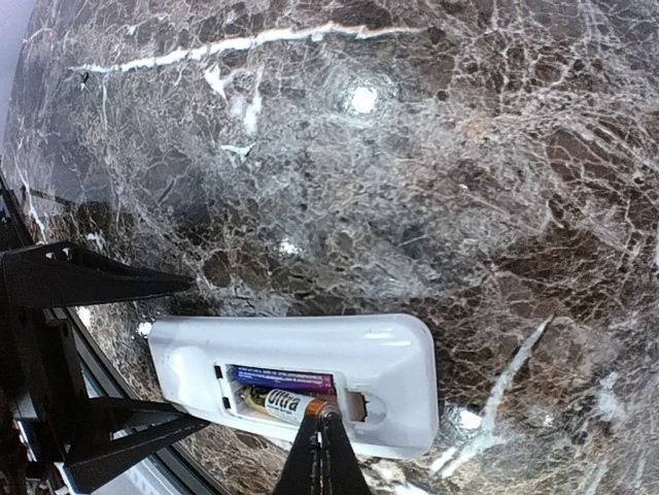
How far does the camera sit from the gold battery at <278, 403>? Roughly is fine. Say it as you would aloud. Eleven centimetres
From the camera, how far is the surface at <302, 257>? Roughly is fine. Say it as you would aloud. Twelve centimetres
How much distance separates the camera from the surface at <298, 112>? Roughly is fine. Say it as you would aloud. Twelve centimetres
camera to the surface at <495, 357> distance pls
Roughly is fine. Say it as you would aloud. Ten centimetres
I'd like the distance from the camera to the surface at <563, 227>. Roughly is fine. Say it as you would aloud. Eight centimetres
